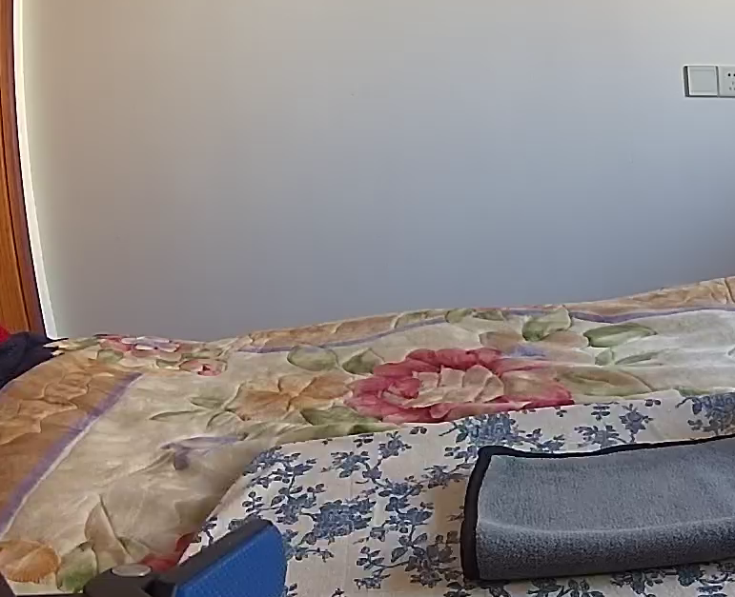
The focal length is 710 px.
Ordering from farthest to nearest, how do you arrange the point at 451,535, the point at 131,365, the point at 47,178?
the point at 47,178, the point at 131,365, the point at 451,535

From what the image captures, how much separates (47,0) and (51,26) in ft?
0.281

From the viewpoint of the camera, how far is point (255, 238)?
1.916m

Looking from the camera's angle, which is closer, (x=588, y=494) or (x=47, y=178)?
(x=588, y=494)

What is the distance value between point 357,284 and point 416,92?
52.6 centimetres

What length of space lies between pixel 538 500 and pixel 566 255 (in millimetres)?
1412

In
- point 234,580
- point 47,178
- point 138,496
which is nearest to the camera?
point 234,580

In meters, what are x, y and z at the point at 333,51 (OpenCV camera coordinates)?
(-0.109, -0.642, 1.783)

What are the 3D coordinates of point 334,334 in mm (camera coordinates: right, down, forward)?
(-52, 56, 1110)

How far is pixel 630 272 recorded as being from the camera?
5.891 feet

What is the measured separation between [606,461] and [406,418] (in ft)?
0.945

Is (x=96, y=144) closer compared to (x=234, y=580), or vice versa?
(x=234, y=580)

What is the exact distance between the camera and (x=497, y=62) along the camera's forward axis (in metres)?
1.734

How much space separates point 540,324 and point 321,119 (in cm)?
102.3

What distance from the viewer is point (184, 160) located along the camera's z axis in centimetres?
189.5

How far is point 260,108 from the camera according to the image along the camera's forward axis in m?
1.838

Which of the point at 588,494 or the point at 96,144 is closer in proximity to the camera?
the point at 588,494

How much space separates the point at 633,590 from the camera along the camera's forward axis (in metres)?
0.367

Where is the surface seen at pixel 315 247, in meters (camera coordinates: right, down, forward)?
(-0.142, -0.137, 1.900)

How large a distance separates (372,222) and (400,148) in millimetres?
208

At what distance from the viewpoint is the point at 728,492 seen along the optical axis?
44.1 centimetres

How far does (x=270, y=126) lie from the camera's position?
184.7 cm

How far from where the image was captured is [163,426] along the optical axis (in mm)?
807
